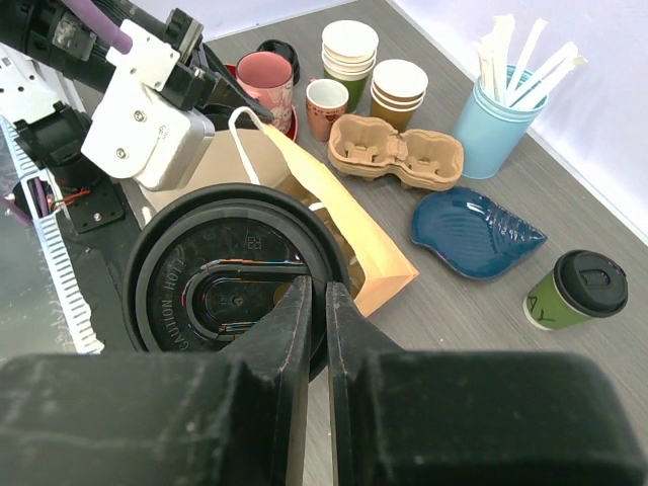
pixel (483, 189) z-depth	0.683 m
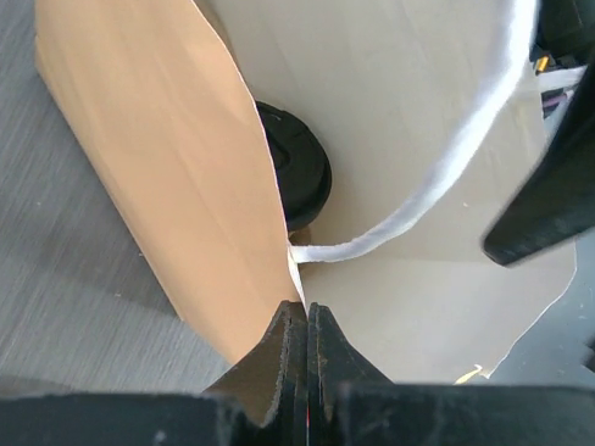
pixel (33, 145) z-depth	0.348 m
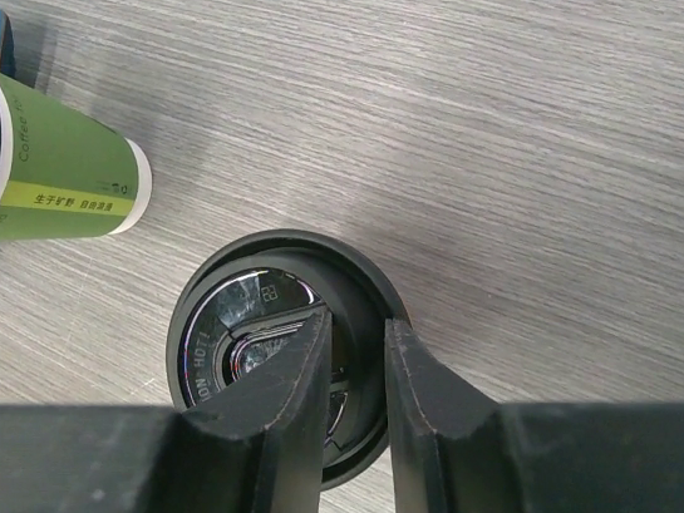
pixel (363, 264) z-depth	0.155 m
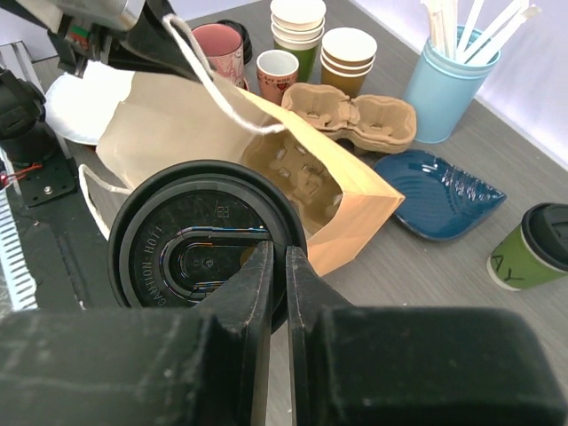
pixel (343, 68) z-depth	0.544 m
